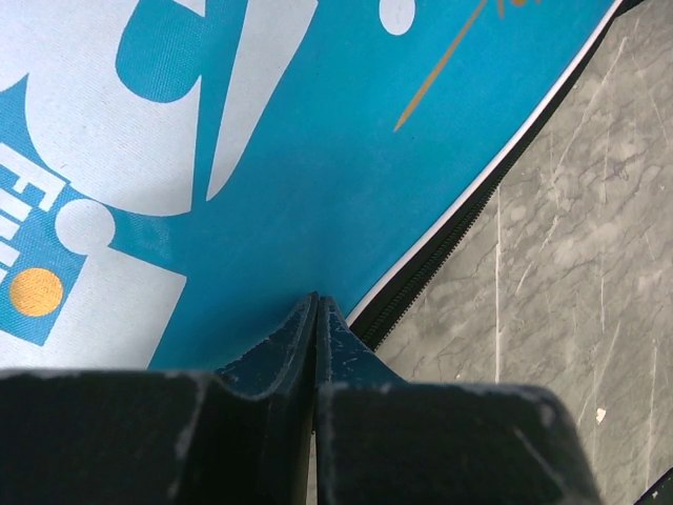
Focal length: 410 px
So how far away from us is the black zipper at (442,258) in this picture? Roughly is fine.
=> 17 centimeters
Along the viewing direction, how far away is pixel (646,423)? Roughly is fine.
=> 25 centimeters
what depth is the teal cover at (317,189) at
Roughly is fine.
=> 15 centimeters
Pixel (333,143) nearer to the lens than pixel (530,355)? Yes or no?
=> Yes
From this vantage point, how far off is pixel (258,95)? Roughly is fine.
=> 14 centimeters
How far is the teal cover at (317,189) away from the black zipper at (442,258)? Roughly is fine.
=> 6 centimeters
Depth of pixel (123,346) from the viewer? Roughly is fine.
=> 13 centimeters
Give me the range from the camera to pixel (225,305). Roughly is fine.
=> 14 centimeters
